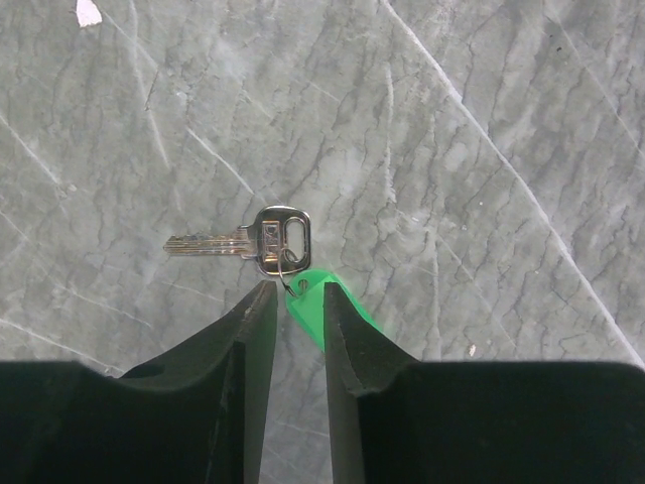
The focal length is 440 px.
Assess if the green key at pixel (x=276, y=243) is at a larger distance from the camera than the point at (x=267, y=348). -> yes
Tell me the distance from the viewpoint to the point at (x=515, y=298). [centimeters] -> around 16.5 centimeters
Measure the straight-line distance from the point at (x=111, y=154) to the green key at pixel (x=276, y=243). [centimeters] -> around 6.6 centimeters
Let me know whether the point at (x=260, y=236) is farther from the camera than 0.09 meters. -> yes
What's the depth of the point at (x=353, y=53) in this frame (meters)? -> around 0.147 meters
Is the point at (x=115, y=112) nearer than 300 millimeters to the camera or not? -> yes
